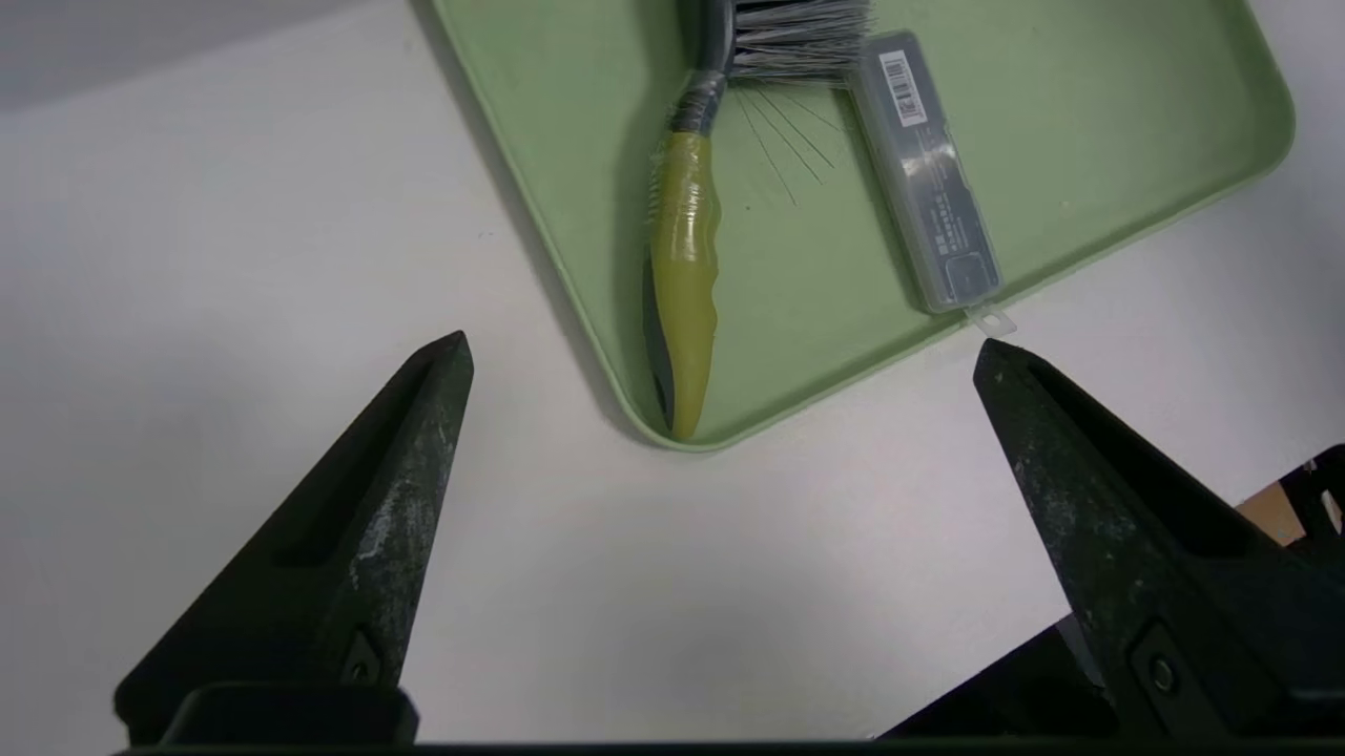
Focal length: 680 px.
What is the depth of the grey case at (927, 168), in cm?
30.6
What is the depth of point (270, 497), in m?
0.25
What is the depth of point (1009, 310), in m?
0.32
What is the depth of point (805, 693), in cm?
28.2
